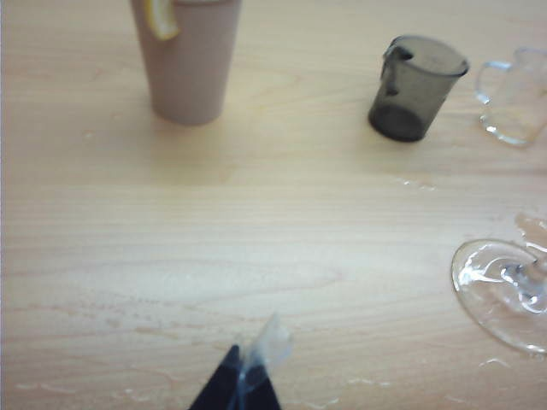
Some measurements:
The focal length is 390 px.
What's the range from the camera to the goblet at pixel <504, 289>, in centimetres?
That's 23.4 centimetres.
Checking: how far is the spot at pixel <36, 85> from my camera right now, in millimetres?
The spot at pixel <36, 85> sits about 285 millimetres away.
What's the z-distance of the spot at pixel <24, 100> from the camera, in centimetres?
Roughly 27.2 centimetres from the viewpoint.
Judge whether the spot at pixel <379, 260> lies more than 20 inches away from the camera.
no
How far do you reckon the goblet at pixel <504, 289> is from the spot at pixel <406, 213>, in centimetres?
7.3 centimetres or so.
